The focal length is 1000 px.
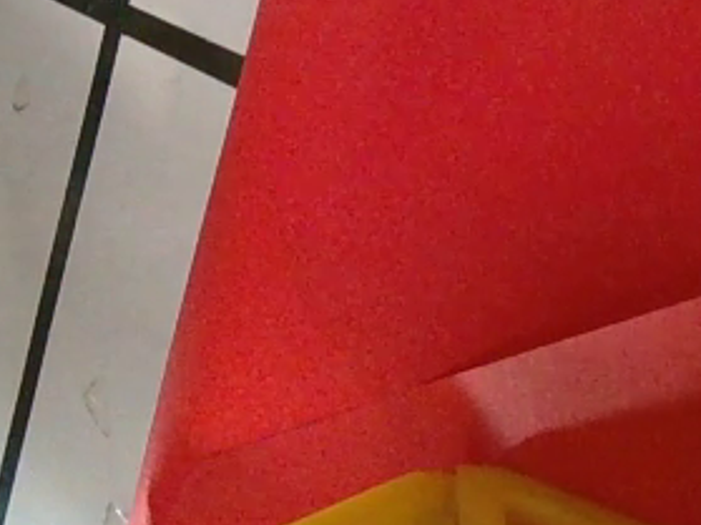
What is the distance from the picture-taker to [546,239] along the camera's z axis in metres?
0.09

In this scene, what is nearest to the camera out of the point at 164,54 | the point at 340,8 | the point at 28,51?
the point at 340,8

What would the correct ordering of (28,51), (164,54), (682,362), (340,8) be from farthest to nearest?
(28,51), (164,54), (340,8), (682,362)

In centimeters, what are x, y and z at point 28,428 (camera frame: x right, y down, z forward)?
(-4.6, 2.4, 15.1)

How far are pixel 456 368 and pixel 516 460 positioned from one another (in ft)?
0.04

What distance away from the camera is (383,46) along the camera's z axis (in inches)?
3.94

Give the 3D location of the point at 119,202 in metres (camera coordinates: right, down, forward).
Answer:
(-0.030, -0.008, 0.135)

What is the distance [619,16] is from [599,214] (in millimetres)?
17

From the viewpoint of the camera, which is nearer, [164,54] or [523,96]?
[523,96]

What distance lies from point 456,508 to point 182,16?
72 millimetres

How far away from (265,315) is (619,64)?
50 millimetres

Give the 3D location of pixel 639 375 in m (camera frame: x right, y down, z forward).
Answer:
(0.024, 0.009, 0.081)

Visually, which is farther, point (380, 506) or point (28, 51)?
point (28, 51)

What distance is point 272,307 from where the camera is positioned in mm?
113

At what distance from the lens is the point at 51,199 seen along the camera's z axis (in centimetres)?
14.5

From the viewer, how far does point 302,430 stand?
0.361ft

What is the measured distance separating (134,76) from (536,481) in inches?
3.01

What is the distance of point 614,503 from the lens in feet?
0.28

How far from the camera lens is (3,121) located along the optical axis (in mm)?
153

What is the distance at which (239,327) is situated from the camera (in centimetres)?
11.7

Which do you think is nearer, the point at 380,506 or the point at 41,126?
the point at 380,506

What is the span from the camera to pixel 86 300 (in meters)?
0.14

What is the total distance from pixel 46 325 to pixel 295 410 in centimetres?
5.2
